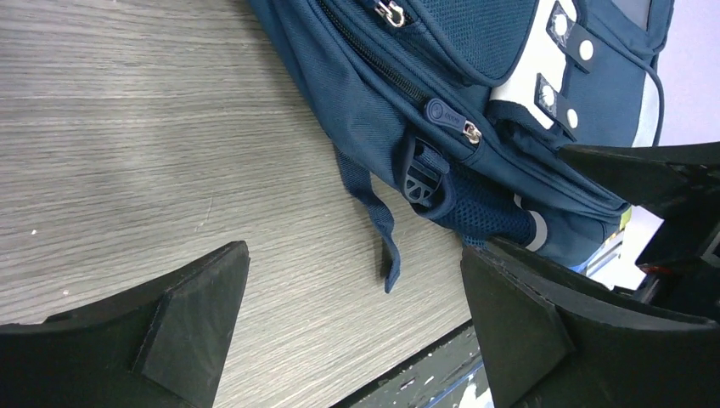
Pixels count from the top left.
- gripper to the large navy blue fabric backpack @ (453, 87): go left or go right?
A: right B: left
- A
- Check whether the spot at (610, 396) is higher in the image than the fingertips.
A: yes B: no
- B
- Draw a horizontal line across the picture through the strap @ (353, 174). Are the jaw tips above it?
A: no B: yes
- A
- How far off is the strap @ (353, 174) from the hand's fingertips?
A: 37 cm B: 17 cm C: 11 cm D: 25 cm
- C
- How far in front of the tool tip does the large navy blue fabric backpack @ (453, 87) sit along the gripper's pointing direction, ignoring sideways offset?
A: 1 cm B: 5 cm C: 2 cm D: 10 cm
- D
